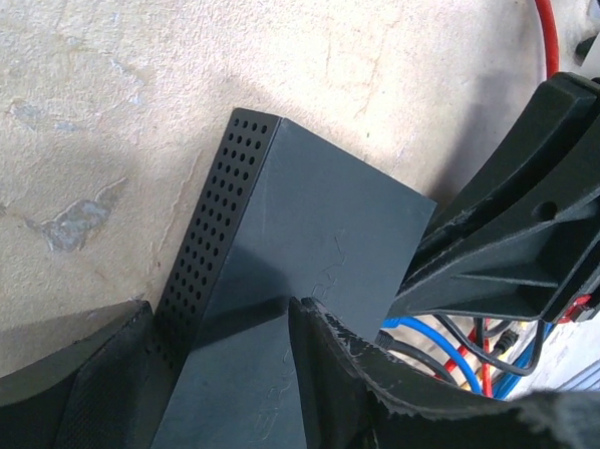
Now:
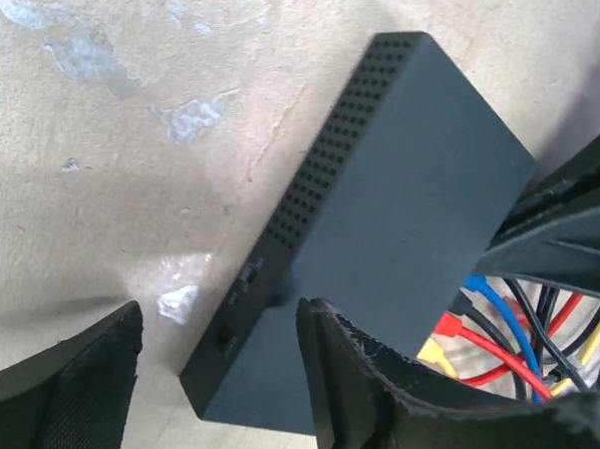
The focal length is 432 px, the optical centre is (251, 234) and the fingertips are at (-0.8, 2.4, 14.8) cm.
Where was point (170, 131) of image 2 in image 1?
[52, 243]
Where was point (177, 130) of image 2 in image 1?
[60, 239]
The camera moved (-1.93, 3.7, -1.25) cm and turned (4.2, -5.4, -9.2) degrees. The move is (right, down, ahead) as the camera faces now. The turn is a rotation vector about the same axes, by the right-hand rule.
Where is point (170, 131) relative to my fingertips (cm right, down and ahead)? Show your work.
Match in image 1: (52, 243)
Lens distortion: small
Corrected for the turn = (52, 243) rotated by (-4.2, 5.4, 9.2) degrees = (98, 246)
Shift in y = 246 - 131 = 115 px
Pixels from centre = 246 - 234 = 12 px
Depth = (focal length * move down - pixels from centre * move ahead) / shift = (432 * 3.7 - 12 * (-1.25)) / 115 = (1598.4 - (-15)) / 115 = 1613.4 / 115 = 14.0 cm
Right of the camera = (x - centre x) * depth / focal length = (170 - 251) * 14.0 / 432 = -2.6 cm
Down from the camera = (y - centre y) * depth / focal length = (131 - 234) * 14.0 / 432 = -3.3 cm
Offset = (right, down, depth) - fingertips = (-2.6, -3.3, 14.0) - (-0.8, 2.4, 14.8) = (-1.8, -5.7, -0.8) cm
Between the fingers? no
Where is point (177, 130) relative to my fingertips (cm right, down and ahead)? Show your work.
Match in image 1: (60, 239)
Lens distortion: small
Corrected for the turn = (60, 239) rotated by (-4.2, 5.4, 9.2) degrees = (106, 243)
Shift in y = 243 - 130 = 113 px
Pixels from centre = 243 - 234 = 9 px
Depth = (focal length * move down - pixels from centre * move ahead) / shift = (432 * 3.7 - 9 * (-1.25)) / 113 = (1598.4 - (-11.25)) / 113 = 1609.65 / 113 = 14.2 cm
Right of the camera = (x - centre x) * depth / focal length = (177 - 251) * 14.2 / 432 = -2.4 cm
Down from the camera = (y - centre y) * depth / focal length = (130 - 234) * 14.2 / 432 = -3.4 cm
Offset = (right, down, depth) - fingertips = (-2.4, -3.4, 14.2) - (-0.8, 2.4, 14.8) = (-1.6, -5.8, -0.6) cm
Between the fingers? no
